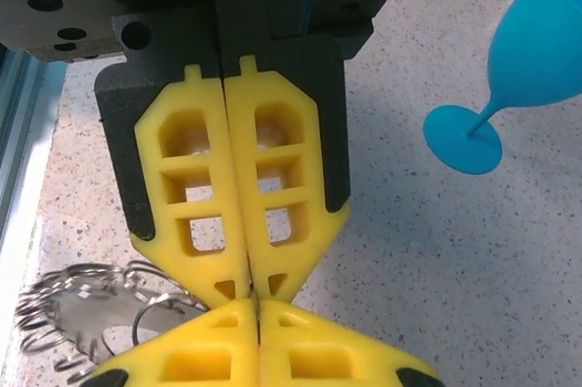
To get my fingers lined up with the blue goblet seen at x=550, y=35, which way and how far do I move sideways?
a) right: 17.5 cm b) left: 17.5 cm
a
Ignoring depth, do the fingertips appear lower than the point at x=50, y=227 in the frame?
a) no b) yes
b
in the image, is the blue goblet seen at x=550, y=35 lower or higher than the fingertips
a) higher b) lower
a
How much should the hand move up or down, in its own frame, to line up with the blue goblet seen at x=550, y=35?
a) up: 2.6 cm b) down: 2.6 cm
a
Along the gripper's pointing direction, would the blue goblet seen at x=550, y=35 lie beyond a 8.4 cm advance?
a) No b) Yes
b
